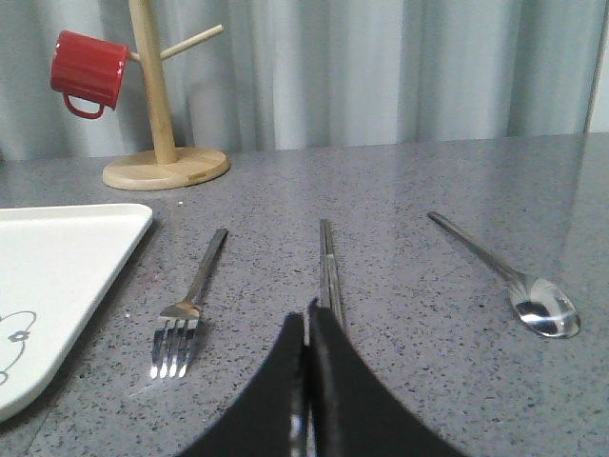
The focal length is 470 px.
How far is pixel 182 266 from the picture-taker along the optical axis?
14.15 inches

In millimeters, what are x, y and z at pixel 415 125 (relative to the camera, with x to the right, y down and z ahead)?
(165, -133, 679)

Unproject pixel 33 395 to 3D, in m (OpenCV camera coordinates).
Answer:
(-0.127, 0.084, 0.224)

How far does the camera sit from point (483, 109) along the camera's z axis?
2.180 feet

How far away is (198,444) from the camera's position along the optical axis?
0.065 m

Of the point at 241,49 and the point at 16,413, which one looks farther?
the point at 241,49

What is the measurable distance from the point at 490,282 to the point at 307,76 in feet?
1.336

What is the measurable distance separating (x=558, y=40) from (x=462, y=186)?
0.982 ft

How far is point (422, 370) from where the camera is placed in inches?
9.56

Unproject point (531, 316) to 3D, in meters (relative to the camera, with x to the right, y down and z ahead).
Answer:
(0.133, 0.057, 0.274)

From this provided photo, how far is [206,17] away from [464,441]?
1.837ft

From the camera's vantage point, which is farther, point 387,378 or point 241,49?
point 241,49

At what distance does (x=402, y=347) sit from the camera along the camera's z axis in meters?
0.261

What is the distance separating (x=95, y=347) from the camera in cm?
27.2

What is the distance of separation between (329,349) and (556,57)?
2.271 feet

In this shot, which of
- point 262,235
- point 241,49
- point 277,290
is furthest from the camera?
point 241,49

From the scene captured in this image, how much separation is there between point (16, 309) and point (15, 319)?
0.011 metres

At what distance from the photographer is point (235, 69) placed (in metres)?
0.638

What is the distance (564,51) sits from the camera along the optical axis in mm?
639

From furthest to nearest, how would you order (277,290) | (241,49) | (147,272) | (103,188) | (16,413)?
(241,49) → (103,188) → (147,272) → (277,290) → (16,413)

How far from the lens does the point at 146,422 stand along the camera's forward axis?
0.219 metres

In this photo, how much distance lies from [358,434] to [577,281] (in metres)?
0.308

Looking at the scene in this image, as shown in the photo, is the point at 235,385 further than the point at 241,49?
No
